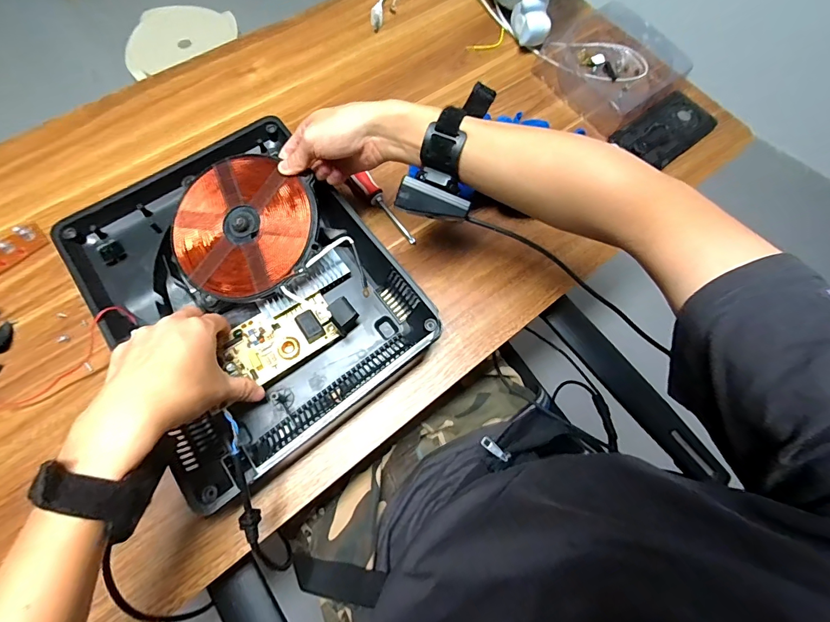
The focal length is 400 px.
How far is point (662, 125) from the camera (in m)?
0.57
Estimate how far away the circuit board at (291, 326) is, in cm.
41.8
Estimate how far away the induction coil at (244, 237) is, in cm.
42.1
